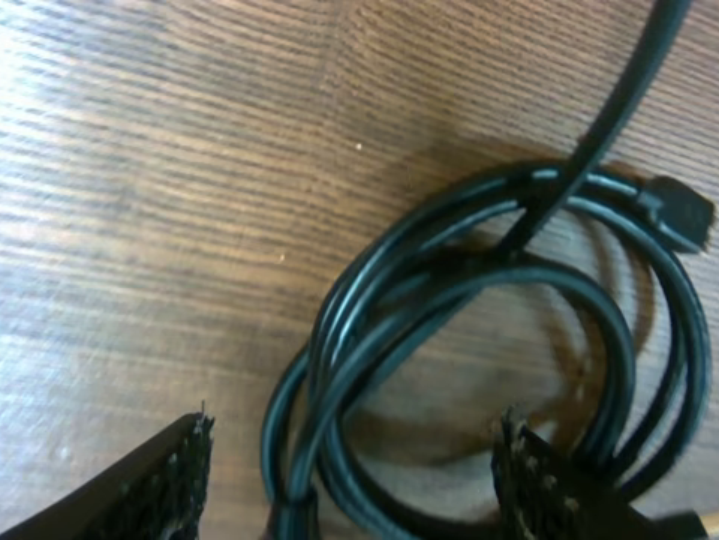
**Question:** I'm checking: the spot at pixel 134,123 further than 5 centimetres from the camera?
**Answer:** yep

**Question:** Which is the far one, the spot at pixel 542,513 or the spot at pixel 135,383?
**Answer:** the spot at pixel 135,383

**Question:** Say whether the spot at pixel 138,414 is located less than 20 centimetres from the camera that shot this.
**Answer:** yep

